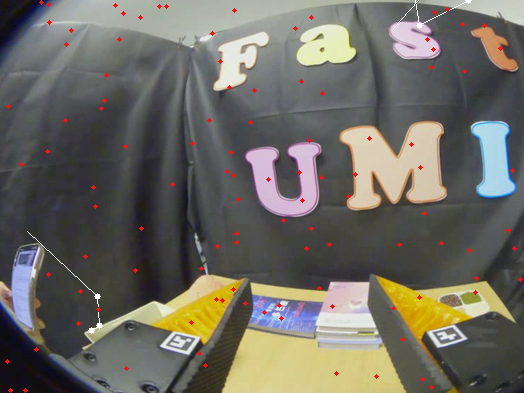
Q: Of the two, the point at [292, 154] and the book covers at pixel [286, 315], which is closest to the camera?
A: the book covers at pixel [286, 315]
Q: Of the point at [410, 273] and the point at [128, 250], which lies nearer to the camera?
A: the point at [410, 273]
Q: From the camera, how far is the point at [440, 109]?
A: 561 mm
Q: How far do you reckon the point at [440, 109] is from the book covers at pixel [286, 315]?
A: 918 mm
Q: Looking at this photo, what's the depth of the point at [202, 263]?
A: 1148 mm
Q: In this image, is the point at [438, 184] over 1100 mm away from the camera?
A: no
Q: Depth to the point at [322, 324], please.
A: 466 mm
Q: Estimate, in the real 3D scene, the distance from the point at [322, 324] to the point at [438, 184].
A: 618 mm
